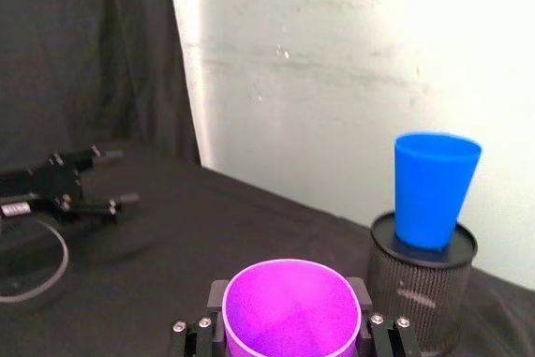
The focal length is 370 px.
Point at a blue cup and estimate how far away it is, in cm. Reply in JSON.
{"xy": [435, 164], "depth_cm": 25.9}
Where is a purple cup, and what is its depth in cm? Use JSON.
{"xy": [291, 311], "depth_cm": 16.6}
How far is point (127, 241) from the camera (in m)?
0.482
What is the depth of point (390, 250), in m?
0.292
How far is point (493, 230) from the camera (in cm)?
67.7
